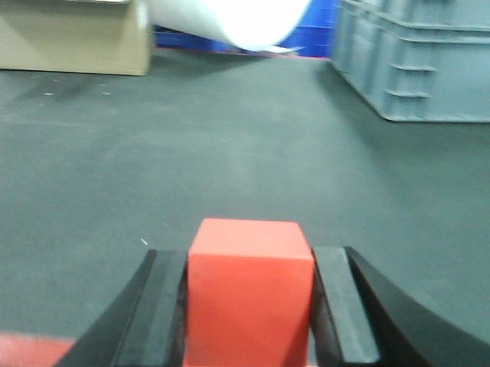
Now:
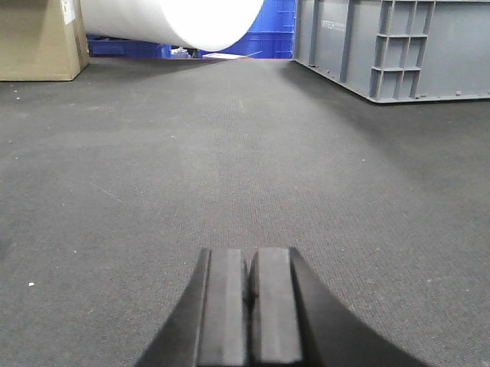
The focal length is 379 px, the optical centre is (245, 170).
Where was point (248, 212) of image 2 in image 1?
[271, 209]
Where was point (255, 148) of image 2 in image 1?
[283, 157]
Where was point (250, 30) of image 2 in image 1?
[295, 26]
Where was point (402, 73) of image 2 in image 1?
[412, 98]
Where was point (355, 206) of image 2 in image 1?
[344, 211]
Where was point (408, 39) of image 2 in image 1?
[419, 71]
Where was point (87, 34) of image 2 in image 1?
[153, 27]
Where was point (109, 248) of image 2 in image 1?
[185, 225]
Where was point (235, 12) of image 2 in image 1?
[282, 16]
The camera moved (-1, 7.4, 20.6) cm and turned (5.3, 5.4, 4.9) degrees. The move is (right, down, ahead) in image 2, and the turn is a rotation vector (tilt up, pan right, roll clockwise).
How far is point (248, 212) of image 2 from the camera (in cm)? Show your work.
Match in image 1: (271, 209)
Lens distortion: small
With the camera's turn undone = (271, 209) rotated by (-5.3, -5.4, -4.9) degrees = (240, 244)
Parallax in y = 244 - 212 = 32 px
Pixels from centre = 244 - 170 = 74 px
Depth = (focal length * move down - pixels from centre * move ahead) / parallax = (379 * 7.4 - 74 * 20.6) / 32 = (2804.6 - 1524.4) / 32 = 1280.2 / 32 = 40.0 cm
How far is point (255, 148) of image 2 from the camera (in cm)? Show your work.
Match in image 1: (283, 157)
Lens distortion: small
With the camera's turn undone = (283, 157) rotated by (-5.3, -5.4, -4.9) degrees = (247, 190)
Parallax in y = 190 - 148 = 42 px
Pixels from centre = 190 - 170 = 20 px
Depth = (focal length * move down - pixels from centre * move ahead) / parallax = (379 * 7.4 - 20 * 20.6) / 42 = (2804.6 - 412) / 42 = 2392.6 / 42 = 57.0 cm
